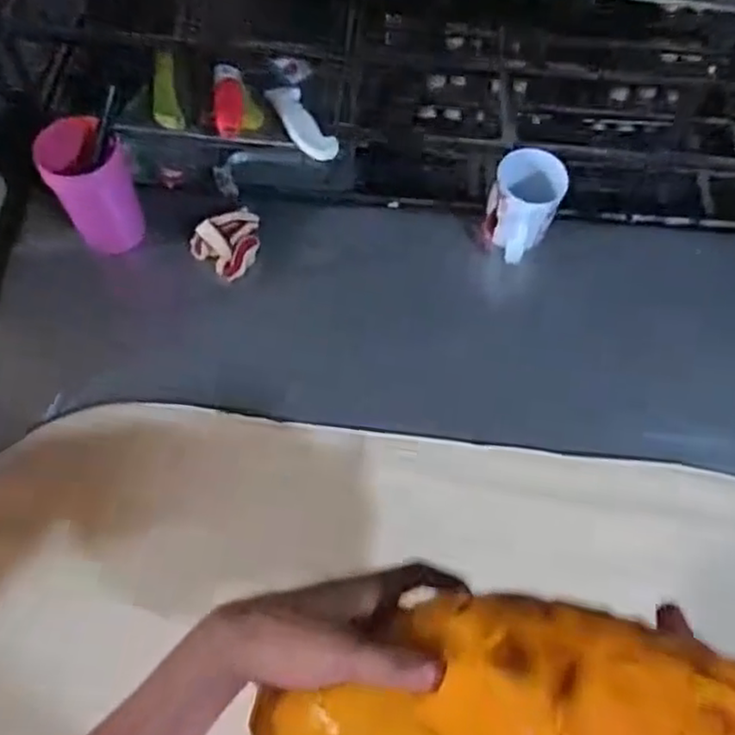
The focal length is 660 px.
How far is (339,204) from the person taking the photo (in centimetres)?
90.9

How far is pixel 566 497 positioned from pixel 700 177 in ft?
1.917

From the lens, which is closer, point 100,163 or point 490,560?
point 100,163

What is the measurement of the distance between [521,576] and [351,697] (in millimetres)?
516

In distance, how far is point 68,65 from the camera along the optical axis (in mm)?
828

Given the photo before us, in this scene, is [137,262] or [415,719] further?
[137,262]

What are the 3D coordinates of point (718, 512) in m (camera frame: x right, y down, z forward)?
(0.532, 0.220, 1.003)

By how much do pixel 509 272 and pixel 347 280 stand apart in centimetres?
21.7

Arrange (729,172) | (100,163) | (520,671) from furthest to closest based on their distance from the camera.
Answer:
1. (729,172)
2. (100,163)
3. (520,671)

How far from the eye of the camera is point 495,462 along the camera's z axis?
0.836m

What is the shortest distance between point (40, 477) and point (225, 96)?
1.518 feet

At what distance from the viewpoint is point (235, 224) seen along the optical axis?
794 millimetres

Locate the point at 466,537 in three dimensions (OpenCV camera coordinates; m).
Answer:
(0.127, 0.217, 0.847)

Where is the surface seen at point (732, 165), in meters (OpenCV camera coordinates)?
(0.562, -0.310, 1.017)

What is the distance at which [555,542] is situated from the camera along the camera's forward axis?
0.829 meters

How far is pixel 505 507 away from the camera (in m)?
0.839

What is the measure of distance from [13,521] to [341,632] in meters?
0.400

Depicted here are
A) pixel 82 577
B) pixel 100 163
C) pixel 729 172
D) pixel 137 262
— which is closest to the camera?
pixel 82 577

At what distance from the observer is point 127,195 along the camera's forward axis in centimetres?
76.8

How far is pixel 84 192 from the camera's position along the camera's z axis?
73.1cm

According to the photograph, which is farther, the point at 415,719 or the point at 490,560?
the point at 490,560

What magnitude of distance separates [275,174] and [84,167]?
252 mm

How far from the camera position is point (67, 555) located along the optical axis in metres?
0.646
